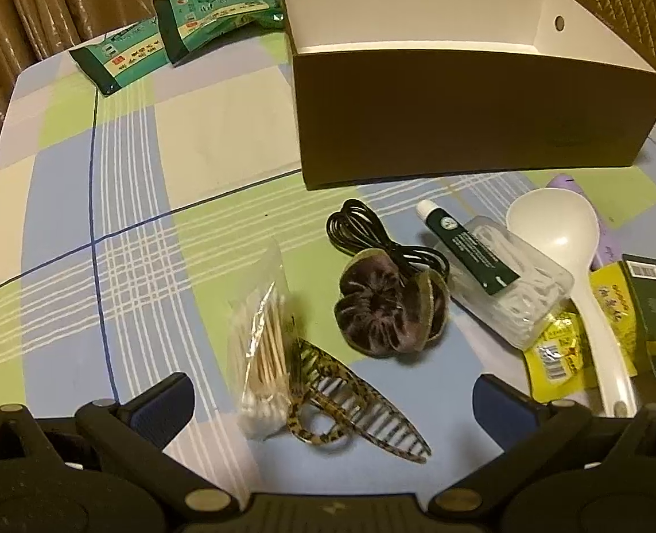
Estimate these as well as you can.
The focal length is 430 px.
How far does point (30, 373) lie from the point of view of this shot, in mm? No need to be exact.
247 mm
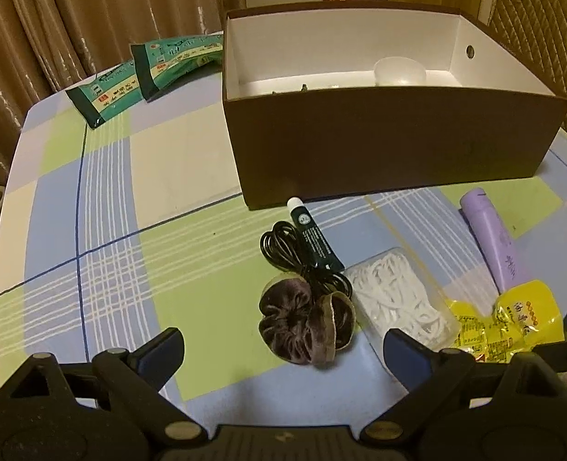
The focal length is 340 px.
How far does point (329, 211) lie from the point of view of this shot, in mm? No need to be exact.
317 mm
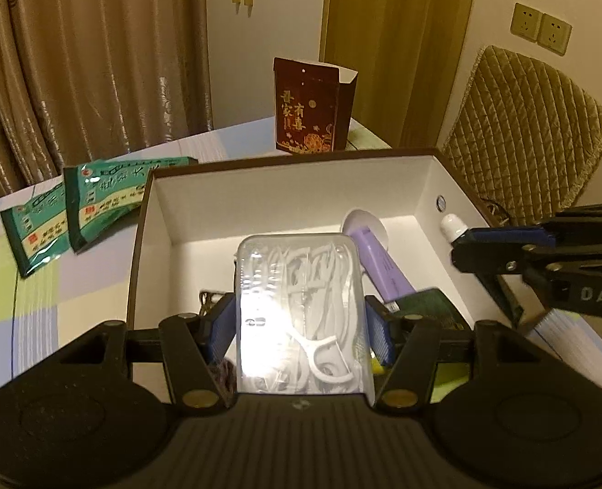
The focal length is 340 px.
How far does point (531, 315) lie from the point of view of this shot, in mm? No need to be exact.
230 mm
